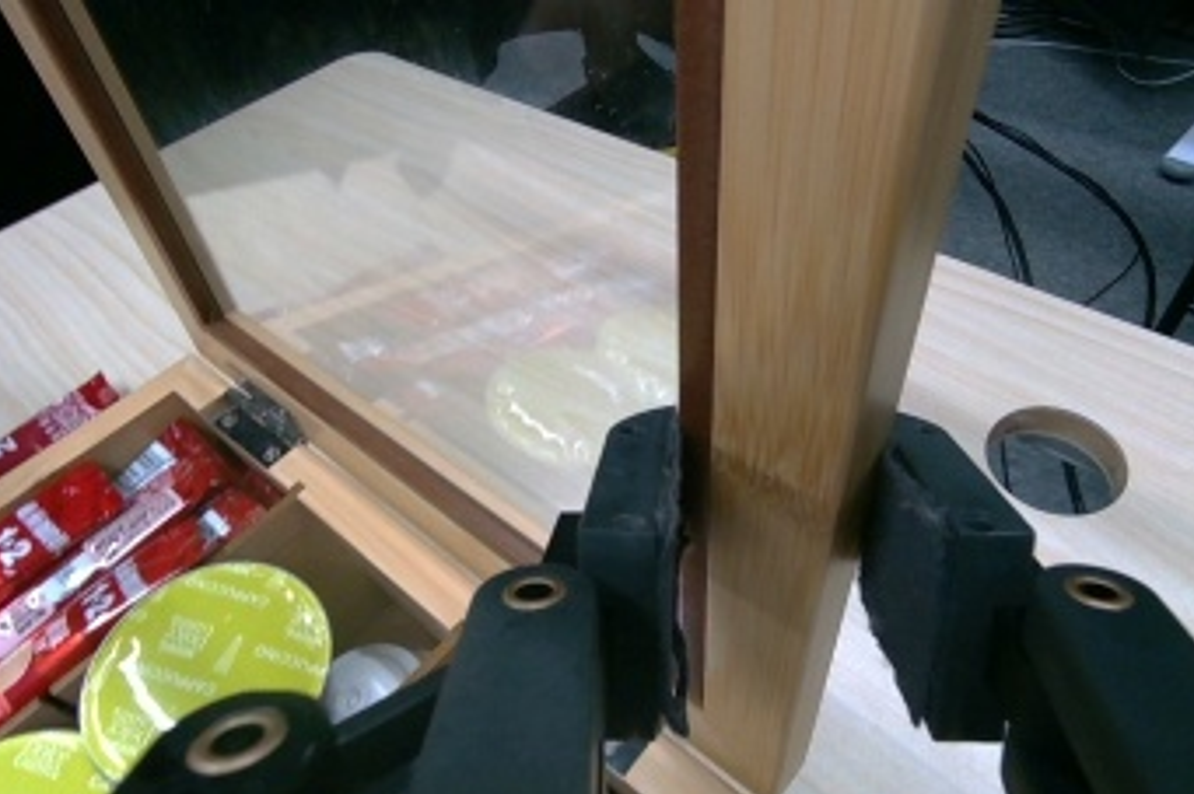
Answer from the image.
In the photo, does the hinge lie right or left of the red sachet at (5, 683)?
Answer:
right
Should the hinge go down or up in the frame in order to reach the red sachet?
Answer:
down
